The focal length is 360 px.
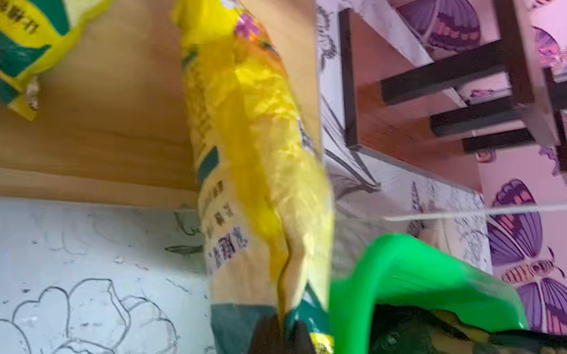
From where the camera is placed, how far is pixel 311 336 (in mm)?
93

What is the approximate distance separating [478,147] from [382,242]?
20.95 inches

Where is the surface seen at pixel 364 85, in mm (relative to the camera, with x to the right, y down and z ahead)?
(86, -93, 373)

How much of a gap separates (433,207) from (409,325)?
0.884ft

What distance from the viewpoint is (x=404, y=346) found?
0.276m

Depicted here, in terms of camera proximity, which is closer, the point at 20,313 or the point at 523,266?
the point at 20,313

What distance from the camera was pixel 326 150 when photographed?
12.83 inches

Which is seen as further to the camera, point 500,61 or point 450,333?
point 500,61

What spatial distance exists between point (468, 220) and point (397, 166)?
280 mm

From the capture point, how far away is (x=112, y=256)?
178mm

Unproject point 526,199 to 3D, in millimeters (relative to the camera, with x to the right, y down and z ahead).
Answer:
(501, 40, 745)

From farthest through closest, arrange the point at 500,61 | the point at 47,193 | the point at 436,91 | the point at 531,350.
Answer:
the point at 436,91 > the point at 500,61 > the point at 531,350 > the point at 47,193

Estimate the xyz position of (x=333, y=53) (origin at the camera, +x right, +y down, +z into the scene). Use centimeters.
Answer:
(5.2, -12.3, 36.3)

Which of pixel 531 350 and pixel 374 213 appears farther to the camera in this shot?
pixel 374 213

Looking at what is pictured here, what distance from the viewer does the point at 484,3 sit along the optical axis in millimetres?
548

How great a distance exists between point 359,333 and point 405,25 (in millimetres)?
506

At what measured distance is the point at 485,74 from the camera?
13.36 inches

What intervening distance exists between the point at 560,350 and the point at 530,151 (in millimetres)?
603

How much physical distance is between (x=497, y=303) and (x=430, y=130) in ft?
0.767

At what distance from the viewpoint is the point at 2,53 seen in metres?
0.112

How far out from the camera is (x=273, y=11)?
234 mm

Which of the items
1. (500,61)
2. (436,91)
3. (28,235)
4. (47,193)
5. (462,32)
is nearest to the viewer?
(47,193)

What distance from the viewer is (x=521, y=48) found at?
263 millimetres
